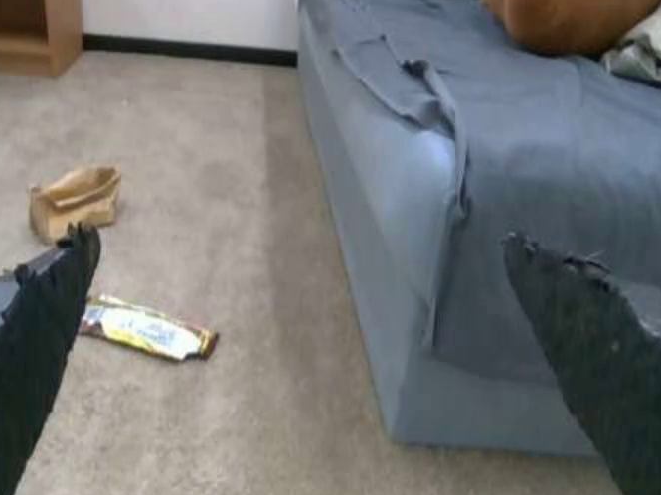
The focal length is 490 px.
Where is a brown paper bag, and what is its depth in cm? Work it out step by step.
Location: (83, 196)
Edges: (30, 217), (119, 188)
Size in pixels = √((119 − 30)² + (217 − 188)²) = 94 px
Real size ≈ 16.4 cm
Distance = focal length × real size ÷ size in pixels = 490 × 16.4 ÷ 94 = 85.5 cm
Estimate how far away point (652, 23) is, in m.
0.684
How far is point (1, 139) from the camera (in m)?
1.175
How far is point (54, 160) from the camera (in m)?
1.107
